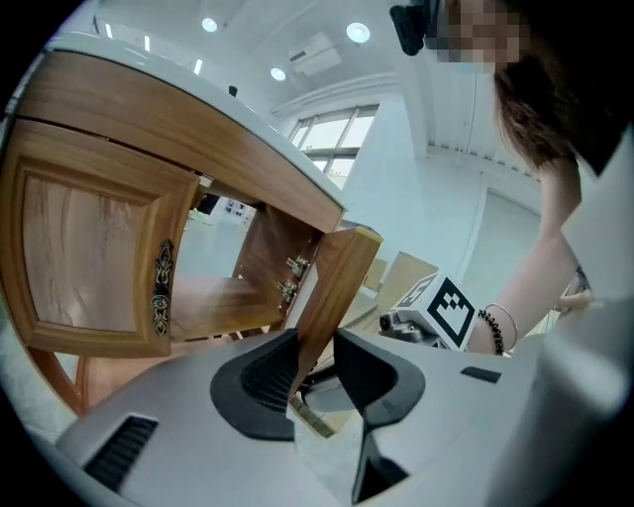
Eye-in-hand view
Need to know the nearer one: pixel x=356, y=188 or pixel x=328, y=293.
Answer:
I'd say pixel x=328, y=293.
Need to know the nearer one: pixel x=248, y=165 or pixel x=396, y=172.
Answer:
I'd say pixel x=248, y=165.
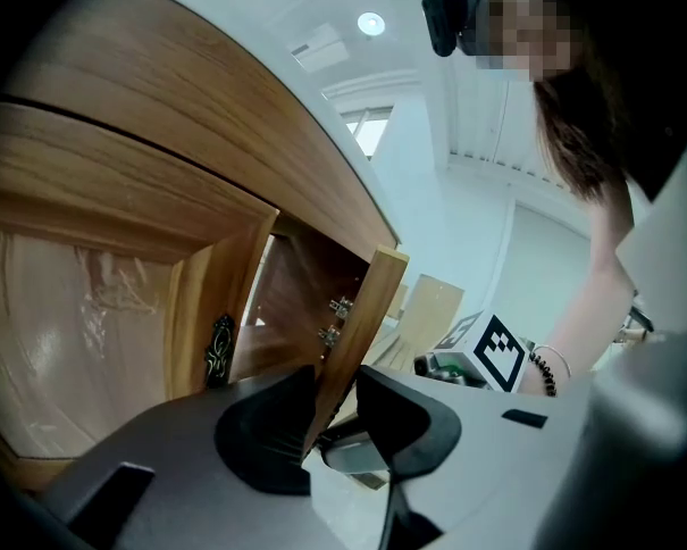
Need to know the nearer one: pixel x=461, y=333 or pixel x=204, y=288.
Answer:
I'd say pixel x=204, y=288.
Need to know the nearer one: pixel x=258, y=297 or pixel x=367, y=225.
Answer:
I'd say pixel x=367, y=225.
